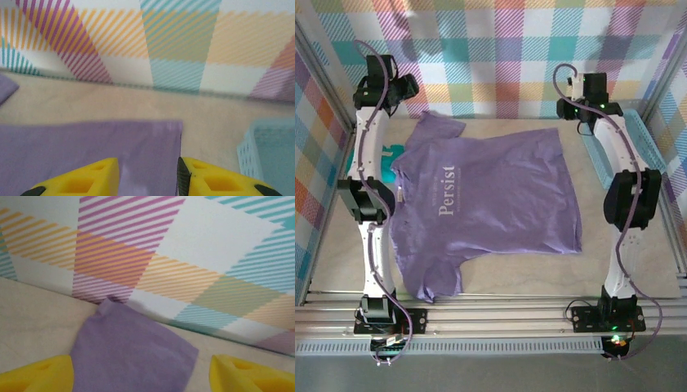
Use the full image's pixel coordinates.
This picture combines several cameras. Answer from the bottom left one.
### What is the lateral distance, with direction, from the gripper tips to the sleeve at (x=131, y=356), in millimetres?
13 to the left

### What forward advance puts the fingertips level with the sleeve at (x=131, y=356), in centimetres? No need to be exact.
20

